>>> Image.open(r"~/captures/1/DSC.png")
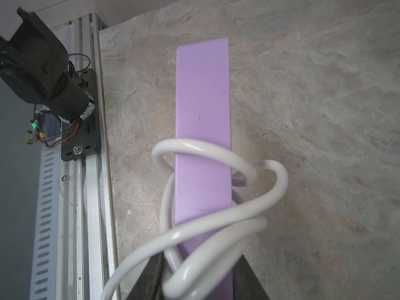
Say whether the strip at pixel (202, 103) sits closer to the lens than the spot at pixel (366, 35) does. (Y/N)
Y
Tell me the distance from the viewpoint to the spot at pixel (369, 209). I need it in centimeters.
22.2 centimeters
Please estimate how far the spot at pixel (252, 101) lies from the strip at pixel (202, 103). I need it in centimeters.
25.4 centimeters
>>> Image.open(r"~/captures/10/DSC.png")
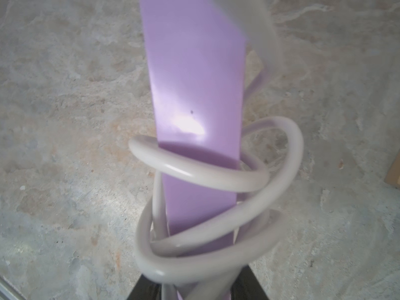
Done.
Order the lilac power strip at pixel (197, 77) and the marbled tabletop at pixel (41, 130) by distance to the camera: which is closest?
the lilac power strip
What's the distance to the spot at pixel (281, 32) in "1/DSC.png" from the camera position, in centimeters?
37.5 centimeters
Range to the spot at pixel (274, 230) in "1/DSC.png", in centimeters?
22.4 centimeters
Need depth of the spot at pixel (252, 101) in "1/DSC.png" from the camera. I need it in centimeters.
31.4 centimeters
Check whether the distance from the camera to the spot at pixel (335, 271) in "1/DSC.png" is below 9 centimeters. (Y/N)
N
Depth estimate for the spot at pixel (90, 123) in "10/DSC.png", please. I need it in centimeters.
25.3 centimeters
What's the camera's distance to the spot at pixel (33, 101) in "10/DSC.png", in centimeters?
26.5 centimeters
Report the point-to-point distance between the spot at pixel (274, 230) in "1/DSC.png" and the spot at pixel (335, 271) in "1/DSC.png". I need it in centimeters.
7.7 centimeters
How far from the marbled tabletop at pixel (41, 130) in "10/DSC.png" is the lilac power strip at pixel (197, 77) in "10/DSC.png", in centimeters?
32.0 centimeters
